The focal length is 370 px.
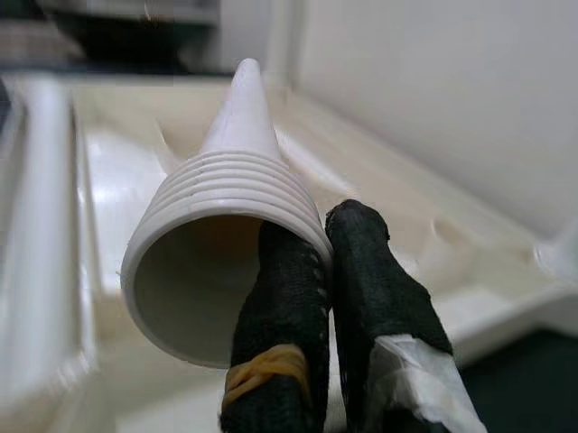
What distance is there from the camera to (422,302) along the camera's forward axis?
0.207 feet

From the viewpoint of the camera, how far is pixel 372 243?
75 mm

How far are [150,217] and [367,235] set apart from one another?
45mm

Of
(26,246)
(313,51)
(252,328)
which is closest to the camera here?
(252,328)

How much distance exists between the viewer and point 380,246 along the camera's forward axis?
2.93 inches

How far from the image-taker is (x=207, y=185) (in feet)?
0.23

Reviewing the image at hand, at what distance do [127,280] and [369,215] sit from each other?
0.06 metres

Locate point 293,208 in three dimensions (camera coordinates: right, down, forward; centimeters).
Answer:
(0.1, 0.0, 7.6)

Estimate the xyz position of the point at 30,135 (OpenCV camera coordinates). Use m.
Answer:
(-0.212, -0.062, 0.298)

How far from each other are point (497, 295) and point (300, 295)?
8.26 inches

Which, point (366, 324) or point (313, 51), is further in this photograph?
point (313, 51)

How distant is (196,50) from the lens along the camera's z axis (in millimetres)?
919

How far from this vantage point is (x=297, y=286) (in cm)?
6.2

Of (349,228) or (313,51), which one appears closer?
(349,228)

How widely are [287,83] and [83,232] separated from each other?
433 mm

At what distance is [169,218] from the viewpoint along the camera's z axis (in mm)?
69

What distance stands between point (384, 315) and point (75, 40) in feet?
3.23

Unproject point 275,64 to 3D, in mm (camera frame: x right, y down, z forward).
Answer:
(-19, -227, 563)

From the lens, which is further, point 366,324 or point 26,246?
point 26,246

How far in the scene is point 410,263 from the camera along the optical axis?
249 mm

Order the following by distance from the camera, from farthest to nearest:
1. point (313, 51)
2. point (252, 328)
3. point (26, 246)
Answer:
point (313, 51) → point (26, 246) → point (252, 328)

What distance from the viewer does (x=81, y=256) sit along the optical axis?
197 mm
